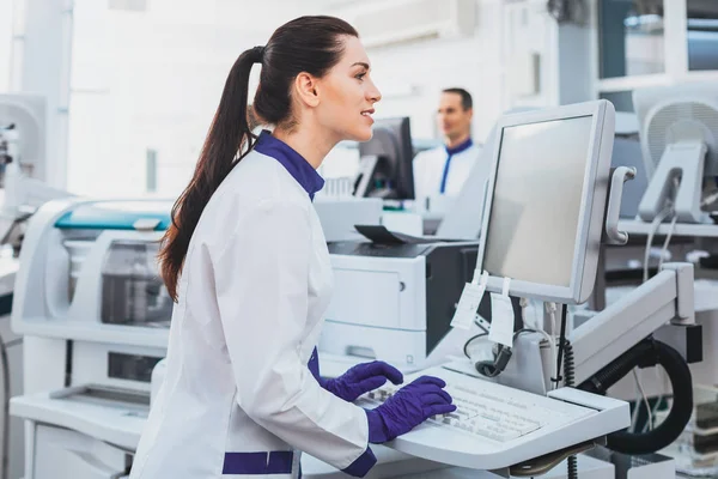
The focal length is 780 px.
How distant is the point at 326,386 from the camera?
1.33 m

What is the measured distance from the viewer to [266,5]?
7629mm

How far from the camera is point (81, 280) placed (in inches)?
82.0

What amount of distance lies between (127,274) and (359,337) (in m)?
0.73

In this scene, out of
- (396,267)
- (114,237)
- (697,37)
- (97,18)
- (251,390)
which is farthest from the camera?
(97,18)

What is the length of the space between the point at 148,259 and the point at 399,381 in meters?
0.97

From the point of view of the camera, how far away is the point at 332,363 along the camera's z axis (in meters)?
1.66

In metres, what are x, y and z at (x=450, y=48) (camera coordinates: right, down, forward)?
(0.76, -1.58, 6.47)

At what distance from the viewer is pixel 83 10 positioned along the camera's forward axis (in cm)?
555

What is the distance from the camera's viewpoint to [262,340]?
1.03 m

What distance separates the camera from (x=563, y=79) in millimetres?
5727

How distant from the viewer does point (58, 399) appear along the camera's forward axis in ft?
6.56

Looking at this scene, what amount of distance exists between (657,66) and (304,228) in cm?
508

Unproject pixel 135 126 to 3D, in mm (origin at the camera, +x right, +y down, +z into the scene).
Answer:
(-2318, -1175, 8109)

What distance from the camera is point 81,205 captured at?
7.22 feet

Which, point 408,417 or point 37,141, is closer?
point 408,417

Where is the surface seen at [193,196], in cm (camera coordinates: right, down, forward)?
(-26, -7, 121)

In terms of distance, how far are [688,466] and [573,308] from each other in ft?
2.02

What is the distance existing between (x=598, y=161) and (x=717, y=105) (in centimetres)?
129

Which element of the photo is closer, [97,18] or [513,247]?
[513,247]

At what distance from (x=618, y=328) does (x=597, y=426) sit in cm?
31

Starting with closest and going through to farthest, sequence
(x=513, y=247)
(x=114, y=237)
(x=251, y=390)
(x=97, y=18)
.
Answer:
1. (x=251, y=390)
2. (x=513, y=247)
3. (x=114, y=237)
4. (x=97, y=18)

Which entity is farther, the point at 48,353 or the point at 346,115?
the point at 48,353
